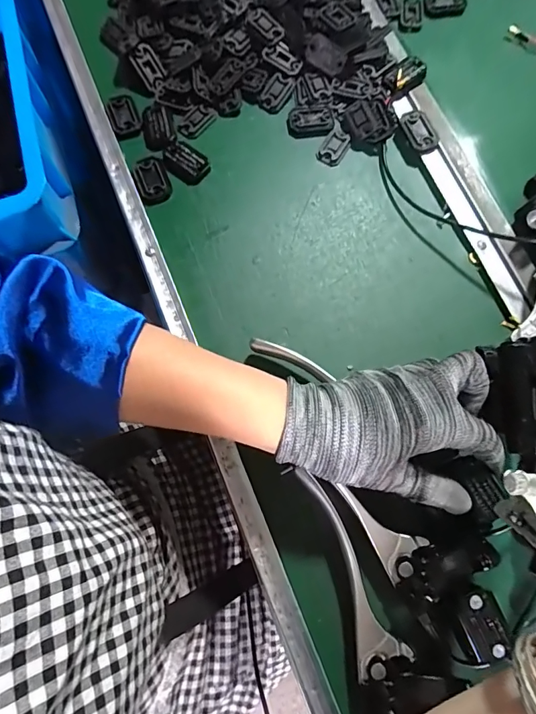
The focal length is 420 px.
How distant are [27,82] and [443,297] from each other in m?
0.484

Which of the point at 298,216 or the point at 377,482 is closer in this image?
the point at 377,482

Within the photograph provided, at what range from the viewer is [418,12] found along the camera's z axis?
17.10 inches

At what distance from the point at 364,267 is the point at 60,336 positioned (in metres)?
0.242

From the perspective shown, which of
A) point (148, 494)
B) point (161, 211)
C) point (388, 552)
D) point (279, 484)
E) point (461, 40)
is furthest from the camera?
point (461, 40)

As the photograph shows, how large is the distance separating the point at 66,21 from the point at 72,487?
46.4 cm

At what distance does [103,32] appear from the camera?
1.417ft

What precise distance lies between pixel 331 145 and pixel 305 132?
0.027 metres

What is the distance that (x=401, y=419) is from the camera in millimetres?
248

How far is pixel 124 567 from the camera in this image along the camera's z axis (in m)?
0.228

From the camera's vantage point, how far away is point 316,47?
0.400 m

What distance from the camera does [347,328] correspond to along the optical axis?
0.350 meters

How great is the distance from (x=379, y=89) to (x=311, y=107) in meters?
0.066

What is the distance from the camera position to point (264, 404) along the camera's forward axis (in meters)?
0.260

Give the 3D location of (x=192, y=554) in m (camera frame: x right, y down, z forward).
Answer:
(-0.066, 0.176, 0.368)

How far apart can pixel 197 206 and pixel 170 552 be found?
291 millimetres

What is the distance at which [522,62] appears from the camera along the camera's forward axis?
0.430m

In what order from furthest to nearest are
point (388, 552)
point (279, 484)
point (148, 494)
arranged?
point (148, 494) → point (279, 484) → point (388, 552)

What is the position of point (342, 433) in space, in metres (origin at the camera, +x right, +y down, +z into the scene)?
(0.045, 0.046, 0.248)

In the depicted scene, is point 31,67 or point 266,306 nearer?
point 266,306

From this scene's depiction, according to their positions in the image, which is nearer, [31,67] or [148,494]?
[148,494]

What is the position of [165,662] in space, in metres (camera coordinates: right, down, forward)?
(-0.078, 0.234, 0.313)

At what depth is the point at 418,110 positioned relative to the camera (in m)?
0.392
